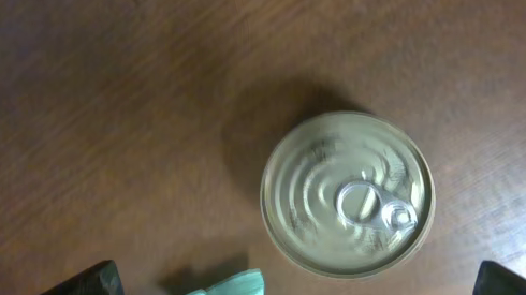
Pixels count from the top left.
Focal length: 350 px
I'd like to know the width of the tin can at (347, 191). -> Something like 76 mm.
